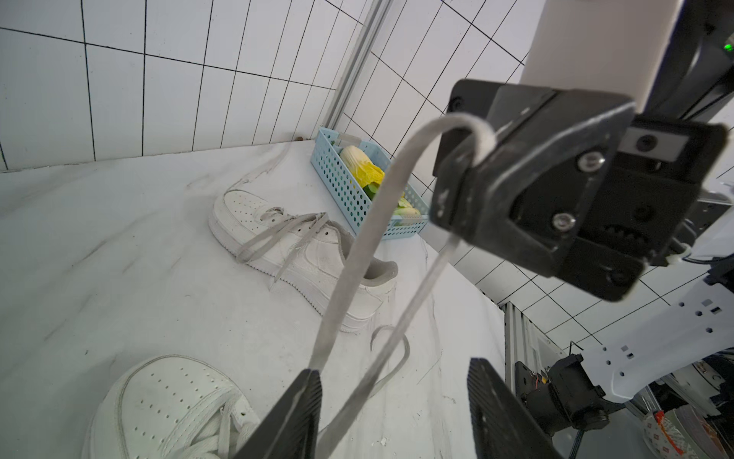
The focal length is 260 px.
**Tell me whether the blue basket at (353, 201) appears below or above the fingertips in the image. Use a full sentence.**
In the image, the blue basket at (353, 201) is above the fingertips.

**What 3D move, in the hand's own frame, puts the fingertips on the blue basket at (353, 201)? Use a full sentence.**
The gripper should go 0.053 m left, 0.099 m down and 0.430 m forward.

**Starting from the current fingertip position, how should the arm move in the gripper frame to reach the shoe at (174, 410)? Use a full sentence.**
To bring the fingertips to the shoe at (174, 410), the gripper must move 0.155 m left, 0.113 m down and 0.053 m forward.

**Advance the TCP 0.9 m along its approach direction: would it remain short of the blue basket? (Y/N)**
N

